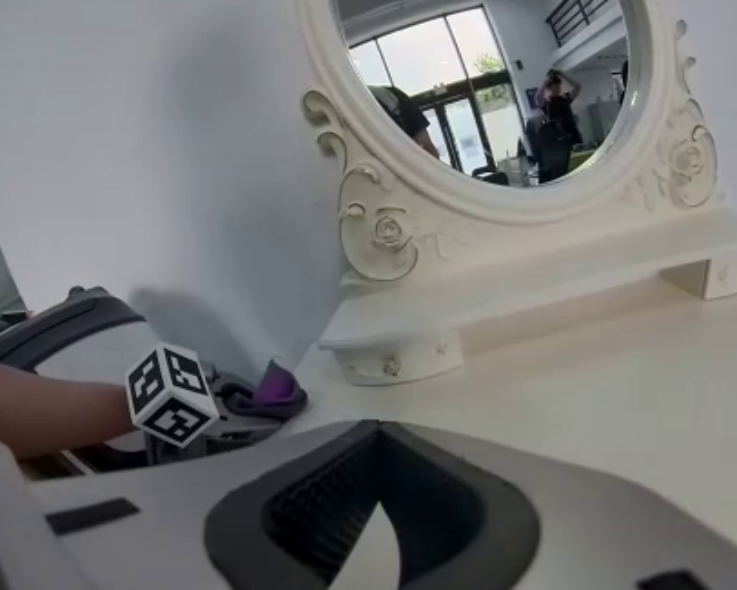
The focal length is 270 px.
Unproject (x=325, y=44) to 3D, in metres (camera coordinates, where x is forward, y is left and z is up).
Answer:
(0.296, 0.061, 0.342)

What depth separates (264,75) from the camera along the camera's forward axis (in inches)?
14.06

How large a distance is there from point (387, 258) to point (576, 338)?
30.1cm

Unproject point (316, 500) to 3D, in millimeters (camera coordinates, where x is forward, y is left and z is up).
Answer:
(70, 16, -60)

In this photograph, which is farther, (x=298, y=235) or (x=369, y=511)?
(x=298, y=235)

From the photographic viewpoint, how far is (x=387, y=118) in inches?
12.95

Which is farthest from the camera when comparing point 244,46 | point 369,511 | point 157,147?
point 157,147

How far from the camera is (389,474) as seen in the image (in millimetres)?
96

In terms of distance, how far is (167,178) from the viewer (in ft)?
1.515

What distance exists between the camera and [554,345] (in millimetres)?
328

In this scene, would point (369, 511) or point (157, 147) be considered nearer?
point (369, 511)

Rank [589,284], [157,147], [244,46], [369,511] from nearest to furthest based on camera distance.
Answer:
[369,511]
[589,284]
[244,46]
[157,147]

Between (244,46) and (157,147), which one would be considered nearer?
(244,46)

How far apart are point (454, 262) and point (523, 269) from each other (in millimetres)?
104

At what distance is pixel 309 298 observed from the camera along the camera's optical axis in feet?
1.731

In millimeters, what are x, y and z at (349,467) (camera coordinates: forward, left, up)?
(85, 7, -59)

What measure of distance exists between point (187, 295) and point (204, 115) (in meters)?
0.391

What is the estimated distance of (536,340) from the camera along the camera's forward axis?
0.350 metres

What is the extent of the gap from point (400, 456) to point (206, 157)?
0.558 metres

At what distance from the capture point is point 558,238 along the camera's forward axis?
0.368 meters

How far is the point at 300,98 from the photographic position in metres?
0.335

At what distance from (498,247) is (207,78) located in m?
0.567

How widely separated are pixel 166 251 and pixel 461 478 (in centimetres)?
69.5
